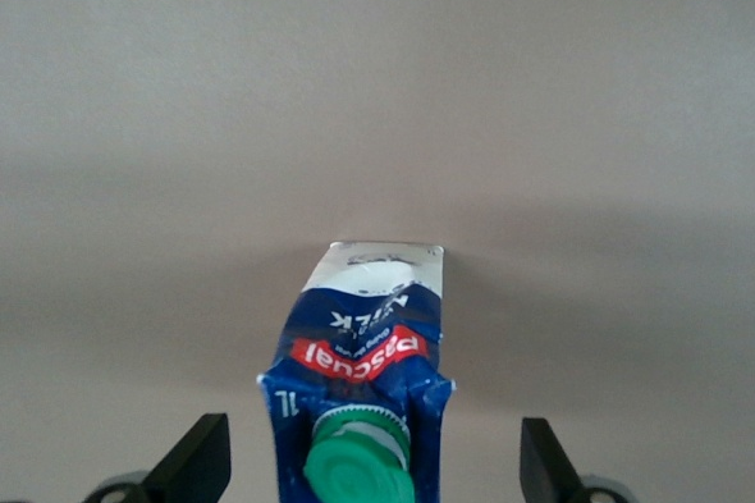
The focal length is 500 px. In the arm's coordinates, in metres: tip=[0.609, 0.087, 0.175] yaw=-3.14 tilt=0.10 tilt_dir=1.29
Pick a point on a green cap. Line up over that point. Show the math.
Green cap: pixel (356, 470)
Spot straight below the gripper: (380, 429)
Offset right in the image ≈ -0.005 m
Offset up in the image ≈ 0.001 m
Image right, in the arm's axes = (cos(yaw), sin(yaw)) = (cos(-3.14), sin(-3.14)) = (-1.000, -0.002)
Image up, in the arm's axes = (-sin(yaw), cos(yaw)) = (0.002, -1.000)
Move = offset right × image right + offset up × image up = -0.005 × (-1.000, -0.002) + 0.001 × (0.002, -1.000) = (0.005, -0.001) m
Goal = tip + move = (0.609, 0.087) + (0.005, -0.001) = (0.614, 0.086) m
Length of the move = √(0.005² + (-0.001)²) = 0.005 m
Already lined up (within 0.02 m)? 0.005 < 0.02, so yes
